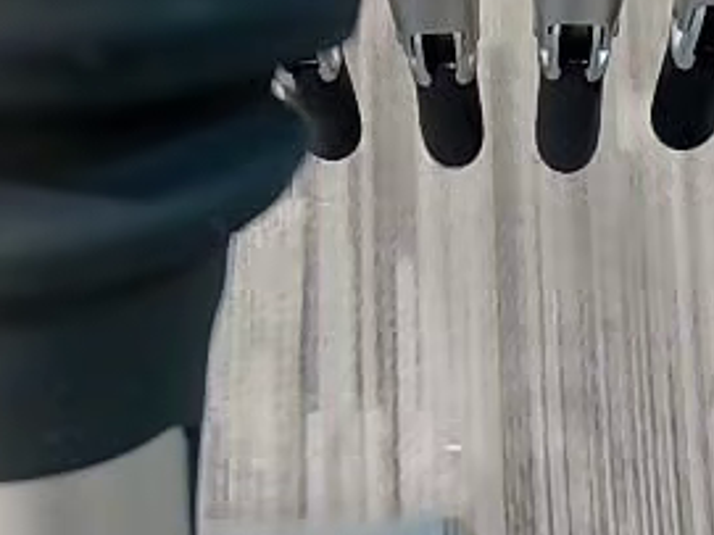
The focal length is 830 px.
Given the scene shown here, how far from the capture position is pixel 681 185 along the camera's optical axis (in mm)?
598

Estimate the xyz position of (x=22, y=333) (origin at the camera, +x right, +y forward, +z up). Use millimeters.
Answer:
(-21, 58, -5)

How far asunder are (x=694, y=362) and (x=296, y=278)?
0.349 meters

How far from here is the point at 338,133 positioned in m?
0.171

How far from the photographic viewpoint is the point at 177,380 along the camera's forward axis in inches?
2.66

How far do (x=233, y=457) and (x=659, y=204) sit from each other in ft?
1.397

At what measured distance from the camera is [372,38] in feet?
2.451

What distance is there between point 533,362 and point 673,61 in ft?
1.613

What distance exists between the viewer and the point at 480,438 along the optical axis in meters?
0.632

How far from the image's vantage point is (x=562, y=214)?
2.085 ft

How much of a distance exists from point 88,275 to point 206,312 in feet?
0.043

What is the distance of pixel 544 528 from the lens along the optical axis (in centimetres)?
59.3

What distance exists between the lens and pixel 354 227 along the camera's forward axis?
72.4 cm

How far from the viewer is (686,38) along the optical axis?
14.1 centimetres

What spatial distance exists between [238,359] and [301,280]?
0.094 meters

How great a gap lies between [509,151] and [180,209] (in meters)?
0.626

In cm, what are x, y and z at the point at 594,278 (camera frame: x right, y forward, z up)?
(18.0, 61.3, -0.7)

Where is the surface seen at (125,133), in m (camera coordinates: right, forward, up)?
(-0.014, 0.057, 0.008)
